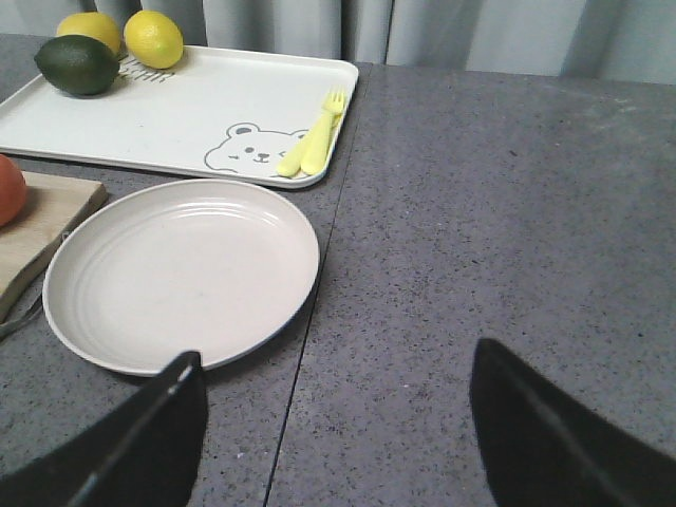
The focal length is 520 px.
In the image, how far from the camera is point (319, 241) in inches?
17.58

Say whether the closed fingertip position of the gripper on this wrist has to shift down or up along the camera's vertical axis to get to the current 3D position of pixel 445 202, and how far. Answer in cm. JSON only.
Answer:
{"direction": "up", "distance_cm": 6.9}

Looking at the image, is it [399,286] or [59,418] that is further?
[399,286]

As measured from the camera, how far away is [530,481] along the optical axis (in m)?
0.086

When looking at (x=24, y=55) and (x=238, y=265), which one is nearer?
(x=238, y=265)

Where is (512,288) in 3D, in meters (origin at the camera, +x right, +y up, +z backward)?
(0.139, -0.037, -0.408)

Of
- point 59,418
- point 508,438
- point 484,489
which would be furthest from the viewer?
point 59,418

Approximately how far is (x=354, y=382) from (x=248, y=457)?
0.265 ft

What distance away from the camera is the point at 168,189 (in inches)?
18.07

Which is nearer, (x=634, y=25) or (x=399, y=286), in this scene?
(x=399, y=286)

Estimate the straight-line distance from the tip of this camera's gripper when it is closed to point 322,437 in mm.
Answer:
218

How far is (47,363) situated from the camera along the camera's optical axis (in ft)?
1.166

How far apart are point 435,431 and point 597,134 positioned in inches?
16.35

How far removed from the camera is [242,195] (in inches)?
18.17

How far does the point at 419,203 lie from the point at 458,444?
232 mm

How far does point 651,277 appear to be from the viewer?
419 mm

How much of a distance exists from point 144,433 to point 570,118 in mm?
626

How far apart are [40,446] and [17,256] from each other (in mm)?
163

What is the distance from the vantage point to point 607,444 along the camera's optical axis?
73mm

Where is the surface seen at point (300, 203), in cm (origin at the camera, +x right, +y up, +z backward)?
(-3.2, 3.5, -48.4)

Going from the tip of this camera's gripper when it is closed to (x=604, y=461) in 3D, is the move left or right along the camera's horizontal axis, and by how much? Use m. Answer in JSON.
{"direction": "right", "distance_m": 0.032}

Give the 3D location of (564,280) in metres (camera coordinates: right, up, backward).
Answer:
(0.182, -0.031, -0.415)

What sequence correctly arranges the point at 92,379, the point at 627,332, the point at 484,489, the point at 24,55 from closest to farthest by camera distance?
the point at 484,489
the point at 92,379
the point at 627,332
the point at 24,55

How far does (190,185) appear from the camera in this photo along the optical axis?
0.463 metres

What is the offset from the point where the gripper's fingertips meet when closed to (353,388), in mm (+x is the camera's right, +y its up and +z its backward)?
(9, -64, -225)

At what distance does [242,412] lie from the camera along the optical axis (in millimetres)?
329

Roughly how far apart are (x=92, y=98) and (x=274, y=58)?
228 mm
